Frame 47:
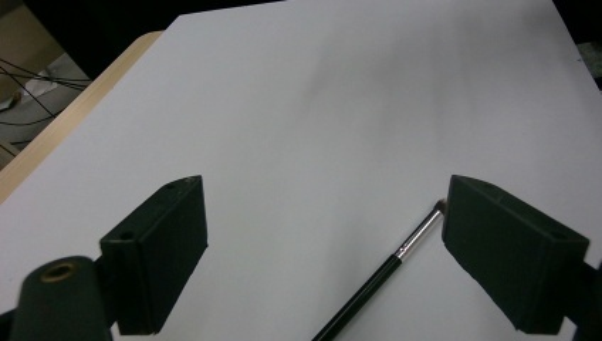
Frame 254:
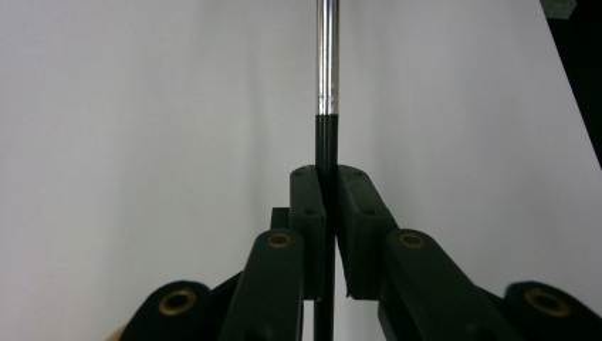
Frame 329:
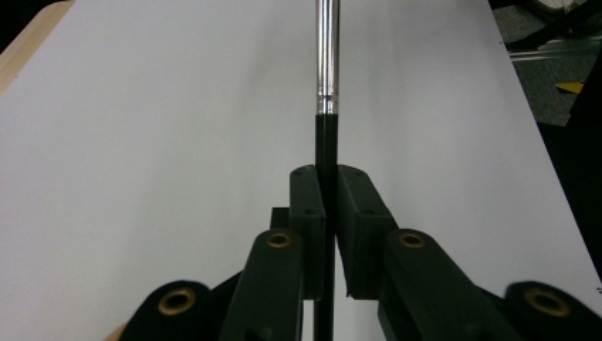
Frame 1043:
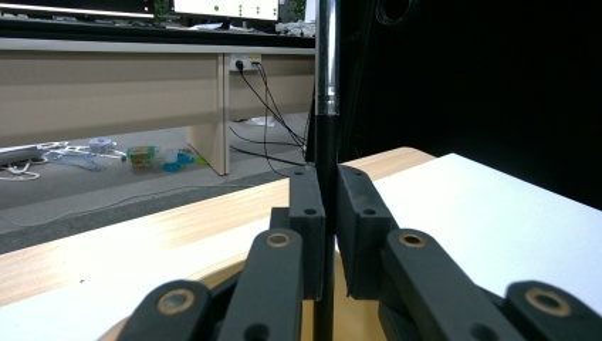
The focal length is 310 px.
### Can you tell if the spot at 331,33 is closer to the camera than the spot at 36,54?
yes

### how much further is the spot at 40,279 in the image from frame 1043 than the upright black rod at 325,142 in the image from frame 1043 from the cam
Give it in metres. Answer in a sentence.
Depth difference is 0.161 m.

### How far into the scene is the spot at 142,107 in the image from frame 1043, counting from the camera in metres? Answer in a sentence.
Its depth is about 1.434 m.

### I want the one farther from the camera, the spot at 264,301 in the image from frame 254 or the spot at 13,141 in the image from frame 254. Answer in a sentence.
My answer is the spot at 13,141 in the image from frame 254.

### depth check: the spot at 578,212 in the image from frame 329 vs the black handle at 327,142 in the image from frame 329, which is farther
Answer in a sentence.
The spot at 578,212 in the image from frame 329 sits farther back.

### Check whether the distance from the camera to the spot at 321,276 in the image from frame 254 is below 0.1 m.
yes

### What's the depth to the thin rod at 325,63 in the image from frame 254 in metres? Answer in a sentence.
It's about 0.094 m away.

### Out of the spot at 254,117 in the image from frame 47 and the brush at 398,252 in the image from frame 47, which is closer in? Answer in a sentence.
I'd say the brush at 398,252 in the image from frame 47.

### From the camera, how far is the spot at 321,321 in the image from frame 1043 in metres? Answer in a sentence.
Its depth is about 0.118 m.

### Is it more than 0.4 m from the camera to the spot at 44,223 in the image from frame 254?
no

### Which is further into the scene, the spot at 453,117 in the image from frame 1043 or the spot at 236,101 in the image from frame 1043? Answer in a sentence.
I think the spot at 236,101 in the image from frame 1043.

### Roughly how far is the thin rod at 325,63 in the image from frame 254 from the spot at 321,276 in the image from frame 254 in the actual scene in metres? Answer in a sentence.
I get 0.062 m.

